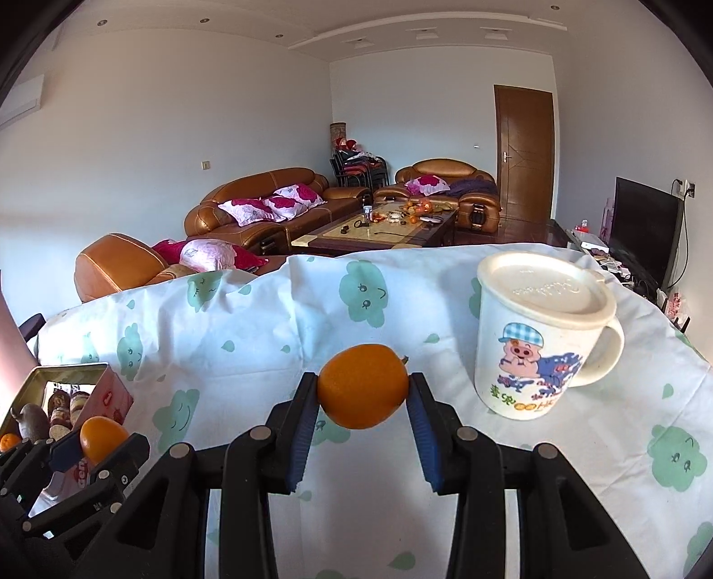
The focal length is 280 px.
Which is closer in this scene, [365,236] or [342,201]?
[365,236]

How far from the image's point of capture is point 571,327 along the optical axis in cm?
11.0

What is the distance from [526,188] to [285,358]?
4.349m

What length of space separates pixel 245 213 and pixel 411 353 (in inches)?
90.68

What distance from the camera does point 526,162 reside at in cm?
320.4

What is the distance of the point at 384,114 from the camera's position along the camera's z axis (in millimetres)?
3695

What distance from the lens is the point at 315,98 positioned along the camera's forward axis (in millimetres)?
3551

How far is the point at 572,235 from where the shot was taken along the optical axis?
156.8 cm

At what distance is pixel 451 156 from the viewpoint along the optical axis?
3.608 meters

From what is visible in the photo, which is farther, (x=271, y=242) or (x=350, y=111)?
(x=350, y=111)

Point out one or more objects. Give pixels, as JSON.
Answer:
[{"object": "box", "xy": [73, 370]}]

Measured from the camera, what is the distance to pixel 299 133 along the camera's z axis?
3.445 m

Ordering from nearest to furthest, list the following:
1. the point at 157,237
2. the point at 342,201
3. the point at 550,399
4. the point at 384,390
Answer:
the point at 384,390
the point at 550,399
the point at 157,237
the point at 342,201

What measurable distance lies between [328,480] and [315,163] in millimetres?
4270

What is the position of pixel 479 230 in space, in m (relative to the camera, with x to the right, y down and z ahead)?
(1.403, -0.697, 2.923)

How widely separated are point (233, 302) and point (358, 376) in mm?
184

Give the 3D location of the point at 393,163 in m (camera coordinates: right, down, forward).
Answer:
(0.561, -1.976, 4.001)

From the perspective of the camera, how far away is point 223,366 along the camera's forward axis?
0.769ft
